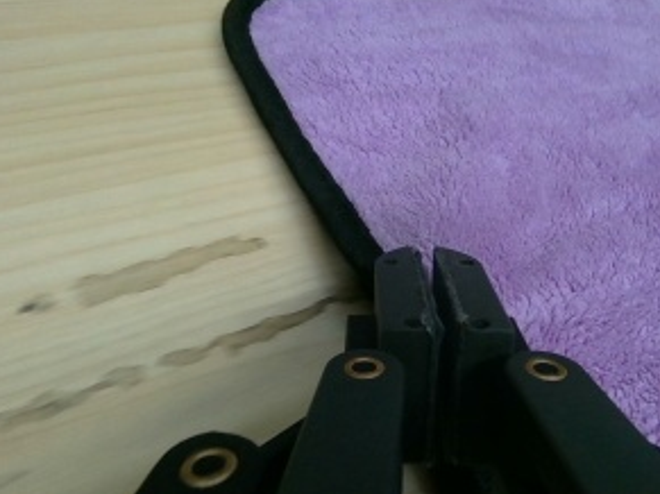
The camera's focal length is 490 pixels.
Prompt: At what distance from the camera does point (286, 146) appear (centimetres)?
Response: 14.9cm.

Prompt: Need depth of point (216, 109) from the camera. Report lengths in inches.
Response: 6.2in.

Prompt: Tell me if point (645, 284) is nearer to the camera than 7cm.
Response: No.

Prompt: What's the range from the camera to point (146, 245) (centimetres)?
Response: 13.1cm.

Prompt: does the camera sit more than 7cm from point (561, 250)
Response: Yes.

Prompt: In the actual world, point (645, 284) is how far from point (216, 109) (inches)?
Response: 5.5in.

